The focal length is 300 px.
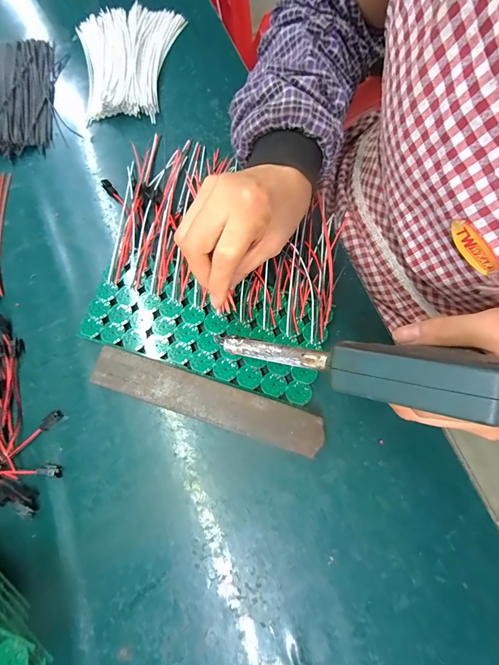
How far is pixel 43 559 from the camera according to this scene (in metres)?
0.24

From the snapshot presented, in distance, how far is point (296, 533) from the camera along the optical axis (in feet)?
0.79

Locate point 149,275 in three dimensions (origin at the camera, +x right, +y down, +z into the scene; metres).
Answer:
(-0.096, -0.055, 0.291)

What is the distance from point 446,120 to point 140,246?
0.25 meters

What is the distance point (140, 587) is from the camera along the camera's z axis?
235 millimetres

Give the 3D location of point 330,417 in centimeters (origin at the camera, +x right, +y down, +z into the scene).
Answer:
(7.0, 7.3, 26.1)

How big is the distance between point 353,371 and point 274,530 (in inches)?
6.30

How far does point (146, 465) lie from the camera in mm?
256

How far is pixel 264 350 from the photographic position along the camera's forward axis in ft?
0.68

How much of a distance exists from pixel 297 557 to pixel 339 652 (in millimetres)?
67

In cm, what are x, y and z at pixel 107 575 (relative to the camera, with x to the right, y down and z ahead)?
(-11.2, 19.1, 23.9)

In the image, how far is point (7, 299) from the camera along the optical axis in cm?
29.7

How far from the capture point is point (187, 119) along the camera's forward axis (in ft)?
1.12

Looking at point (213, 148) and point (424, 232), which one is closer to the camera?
point (424, 232)

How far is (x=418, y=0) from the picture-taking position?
0.563 feet

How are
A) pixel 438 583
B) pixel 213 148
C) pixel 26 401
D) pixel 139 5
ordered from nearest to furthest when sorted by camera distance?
pixel 438 583 → pixel 26 401 → pixel 213 148 → pixel 139 5

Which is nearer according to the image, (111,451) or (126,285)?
(111,451)

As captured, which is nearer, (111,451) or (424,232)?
(424,232)

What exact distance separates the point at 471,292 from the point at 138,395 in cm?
27.4

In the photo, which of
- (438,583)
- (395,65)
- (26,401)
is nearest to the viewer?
(395,65)

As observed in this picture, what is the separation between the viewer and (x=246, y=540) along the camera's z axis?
0.788ft

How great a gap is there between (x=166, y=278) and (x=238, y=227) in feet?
0.36

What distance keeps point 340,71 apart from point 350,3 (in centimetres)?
4.6
